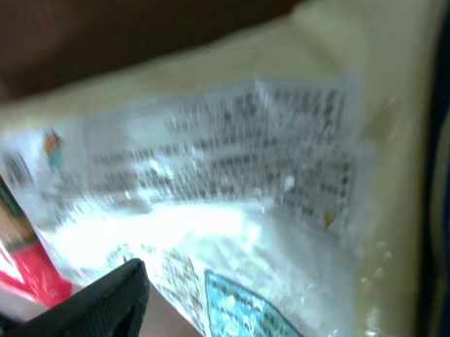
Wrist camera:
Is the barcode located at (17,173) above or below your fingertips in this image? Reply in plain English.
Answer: The barcode located at (17,173) appears above the fingertips in the image.
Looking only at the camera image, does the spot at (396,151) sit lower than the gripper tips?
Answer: No.
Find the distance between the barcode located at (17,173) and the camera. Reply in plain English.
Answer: The barcode located at (17,173) sits 202 mm from the camera.
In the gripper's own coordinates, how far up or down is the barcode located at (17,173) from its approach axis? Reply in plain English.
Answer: For the arm to point straight at the barcode located at (17,173), its up/down shift in gripper coordinates is 20 mm down.
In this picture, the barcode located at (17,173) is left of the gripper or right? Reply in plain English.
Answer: With the gripper as reference, the barcode located at (17,173) sits to the left.
